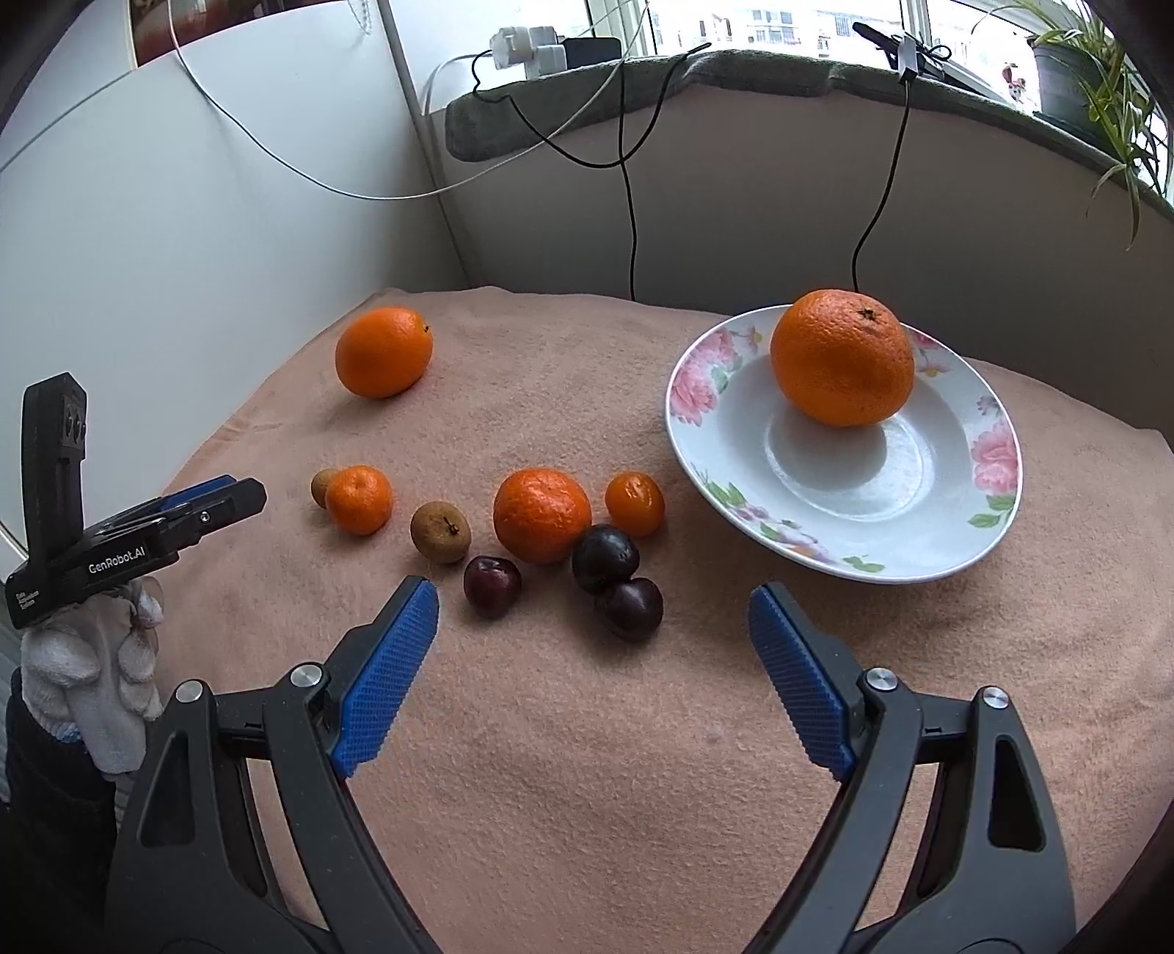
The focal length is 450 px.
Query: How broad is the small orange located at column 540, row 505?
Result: Maybe 3.9 cm.
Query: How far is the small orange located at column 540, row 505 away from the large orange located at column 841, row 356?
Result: roughly 14.2 cm
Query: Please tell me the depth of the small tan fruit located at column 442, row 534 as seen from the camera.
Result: 18.7 cm, roughly.
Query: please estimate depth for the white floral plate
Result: Close to 16.7 cm.
